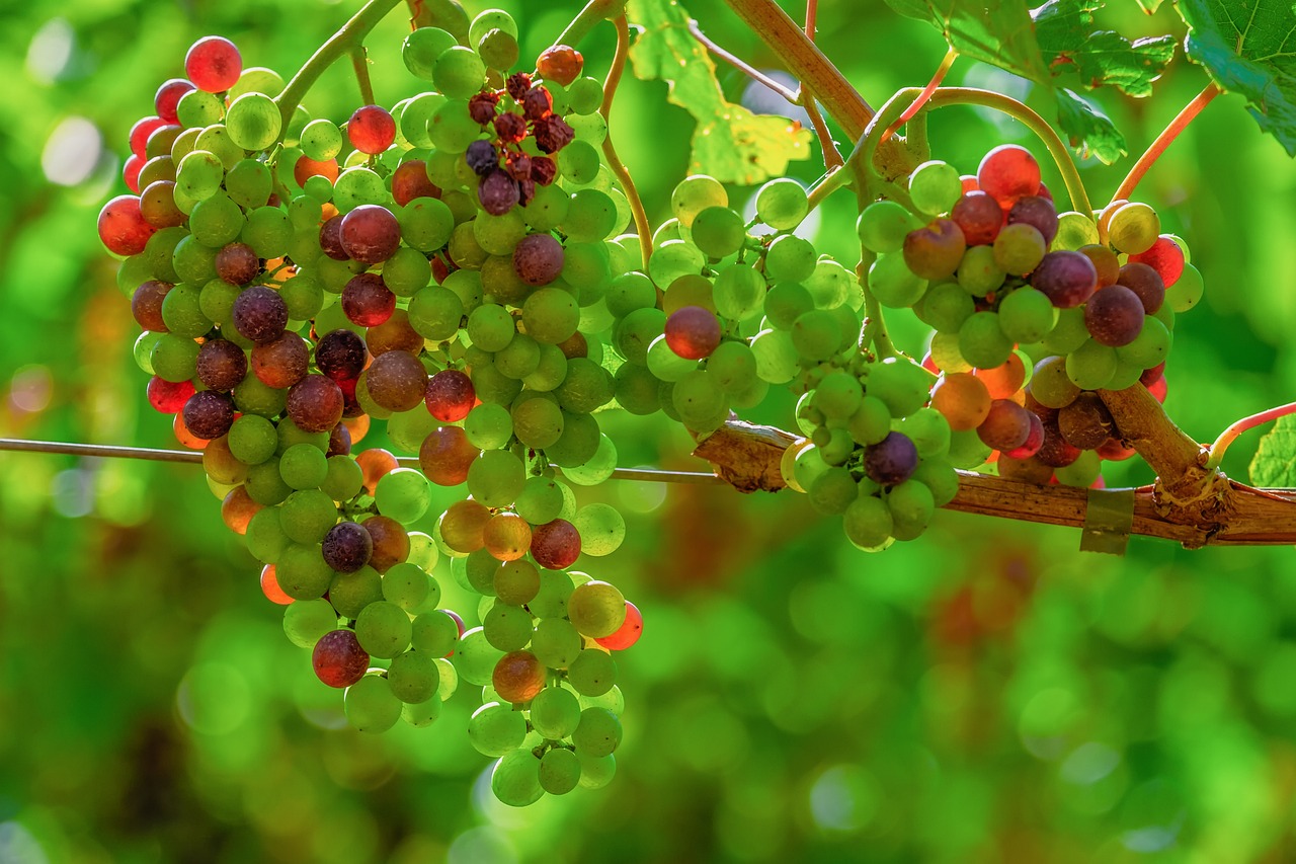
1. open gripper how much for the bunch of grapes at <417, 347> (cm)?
about 11.6 cm
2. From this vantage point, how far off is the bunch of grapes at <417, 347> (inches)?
about 16.9 in
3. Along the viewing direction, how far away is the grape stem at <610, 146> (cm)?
about 46.2 cm
